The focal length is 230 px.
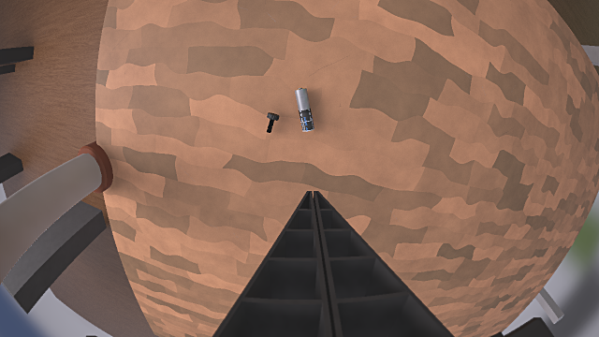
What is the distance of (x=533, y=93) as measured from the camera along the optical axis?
0.239 meters

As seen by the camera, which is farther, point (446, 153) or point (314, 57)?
point (446, 153)

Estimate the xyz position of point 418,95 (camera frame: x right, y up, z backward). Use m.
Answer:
(0.154, 0.093, -0.259)

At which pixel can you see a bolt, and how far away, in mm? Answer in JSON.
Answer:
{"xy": [271, 122], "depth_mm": 267}

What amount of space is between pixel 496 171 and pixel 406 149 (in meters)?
0.198

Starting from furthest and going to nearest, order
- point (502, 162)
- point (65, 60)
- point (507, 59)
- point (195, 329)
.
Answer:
1. point (65, 60)
2. point (195, 329)
3. point (502, 162)
4. point (507, 59)

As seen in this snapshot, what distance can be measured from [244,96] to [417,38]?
0.232 metres

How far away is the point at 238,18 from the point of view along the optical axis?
0.229 metres

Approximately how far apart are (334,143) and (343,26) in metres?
0.146

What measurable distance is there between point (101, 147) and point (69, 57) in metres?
1.593

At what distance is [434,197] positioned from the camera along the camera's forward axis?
311 mm

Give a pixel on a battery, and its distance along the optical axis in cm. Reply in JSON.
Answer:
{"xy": [304, 109], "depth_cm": 25.6}

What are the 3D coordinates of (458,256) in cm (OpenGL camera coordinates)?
(31.7, -17.5, -36.0)

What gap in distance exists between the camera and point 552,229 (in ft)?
1.163

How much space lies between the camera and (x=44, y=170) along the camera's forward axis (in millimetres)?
1216

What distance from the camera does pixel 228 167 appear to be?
11.76 inches

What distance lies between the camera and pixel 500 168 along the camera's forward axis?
0.958 feet

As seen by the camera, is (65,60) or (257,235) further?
(65,60)

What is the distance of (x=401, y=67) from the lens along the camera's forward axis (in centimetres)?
24.7
